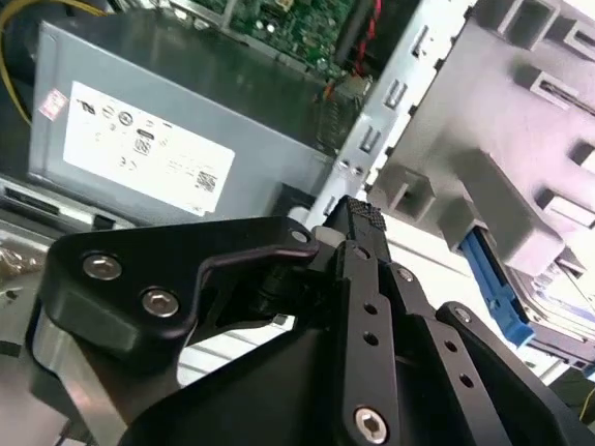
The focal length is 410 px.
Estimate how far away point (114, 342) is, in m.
0.066
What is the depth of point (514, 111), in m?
0.331
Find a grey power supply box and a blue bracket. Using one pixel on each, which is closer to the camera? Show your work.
Grey power supply box: at (167, 123), depth ≈ 19.4 cm
Blue bracket: at (498, 294), depth ≈ 28.7 cm
Compare the depths: 19.4 < 28.7
Closer to the camera: grey power supply box
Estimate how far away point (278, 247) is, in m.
0.102
